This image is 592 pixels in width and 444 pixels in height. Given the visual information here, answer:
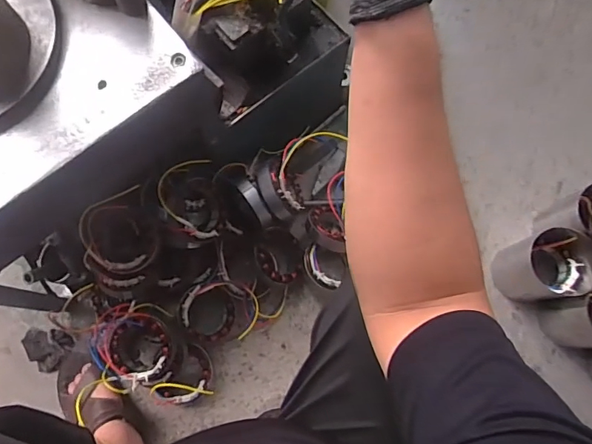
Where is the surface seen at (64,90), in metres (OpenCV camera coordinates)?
(-0.300, -0.170, 0.573)

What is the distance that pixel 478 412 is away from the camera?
0.304m

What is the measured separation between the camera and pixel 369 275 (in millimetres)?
392

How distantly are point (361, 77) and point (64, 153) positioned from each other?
0.393 m

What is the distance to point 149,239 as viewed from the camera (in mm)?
796

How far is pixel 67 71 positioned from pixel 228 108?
0.260m

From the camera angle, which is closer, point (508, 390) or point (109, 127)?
point (508, 390)

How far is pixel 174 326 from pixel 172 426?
0.668 ft

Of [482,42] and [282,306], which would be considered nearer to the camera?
[282,306]

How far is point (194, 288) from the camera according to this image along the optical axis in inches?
34.08

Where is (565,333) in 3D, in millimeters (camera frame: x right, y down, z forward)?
(510, 211, 888)

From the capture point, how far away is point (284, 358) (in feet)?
3.008

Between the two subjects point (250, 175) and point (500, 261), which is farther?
point (500, 261)

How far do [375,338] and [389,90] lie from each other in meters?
0.210

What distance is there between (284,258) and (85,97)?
1.703ft

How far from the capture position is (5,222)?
621 millimetres

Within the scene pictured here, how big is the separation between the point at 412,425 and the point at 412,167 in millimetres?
188

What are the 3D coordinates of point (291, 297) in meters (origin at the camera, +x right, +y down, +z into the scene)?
(-0.010, 0.157, 0.952)

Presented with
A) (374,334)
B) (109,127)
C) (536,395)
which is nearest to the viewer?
(536,395)

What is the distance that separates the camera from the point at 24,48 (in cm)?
55.6

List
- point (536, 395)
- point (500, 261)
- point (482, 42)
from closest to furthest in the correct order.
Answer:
1. point (536, 395)
2. point (500, 261)
3. point (482, 42)

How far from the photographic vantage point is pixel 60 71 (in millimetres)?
579

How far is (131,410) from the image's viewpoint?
85.6 centimetres
